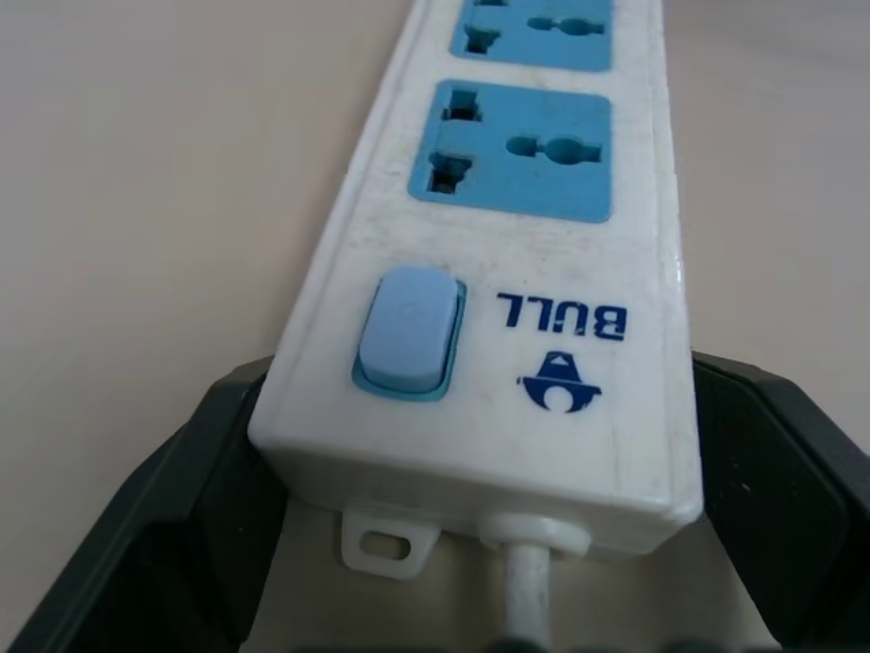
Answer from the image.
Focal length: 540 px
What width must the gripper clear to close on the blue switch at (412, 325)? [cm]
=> I'd estimate 1.3 centimeters.
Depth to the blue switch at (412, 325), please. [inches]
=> Looks like 2.9 inches.
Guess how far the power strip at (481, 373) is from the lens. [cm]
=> It's about 7.3 centimeters away.
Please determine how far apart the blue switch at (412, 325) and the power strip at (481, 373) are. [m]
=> roughly 0.011 meters
